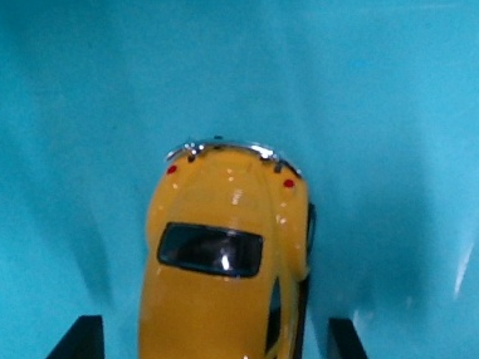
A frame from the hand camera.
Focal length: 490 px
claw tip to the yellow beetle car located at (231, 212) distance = 6.2cm
